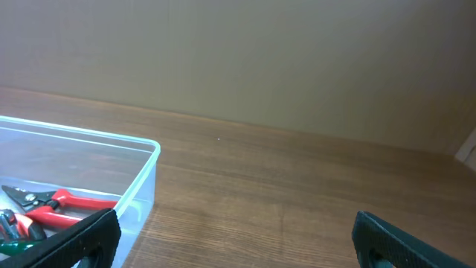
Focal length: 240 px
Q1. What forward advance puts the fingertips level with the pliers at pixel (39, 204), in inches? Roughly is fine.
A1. 7

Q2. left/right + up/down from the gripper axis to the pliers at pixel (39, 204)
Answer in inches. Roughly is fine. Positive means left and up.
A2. [+10, -5]

